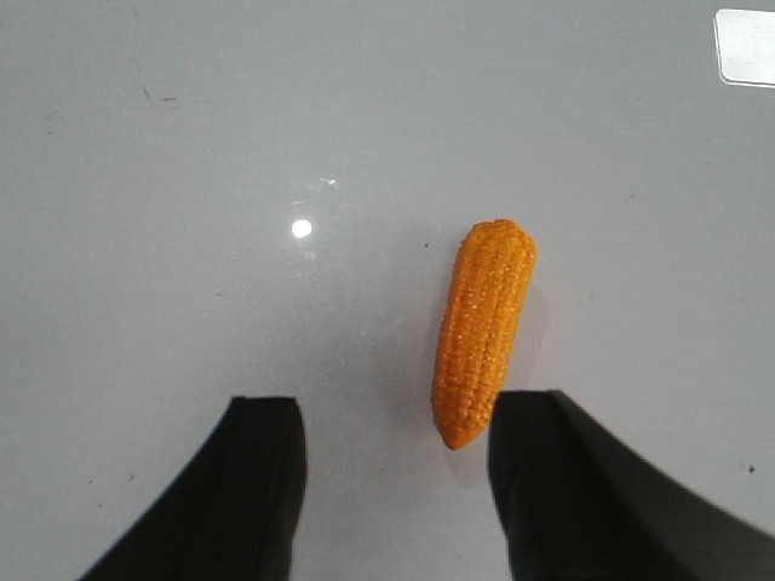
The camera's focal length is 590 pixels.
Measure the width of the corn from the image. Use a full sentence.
For the corn, the width is 40 mm.
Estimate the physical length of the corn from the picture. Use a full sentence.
The overall length of the corn works out to 135 mm.
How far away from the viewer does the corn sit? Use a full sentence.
The corn has a depth from the camera of 343 mm.
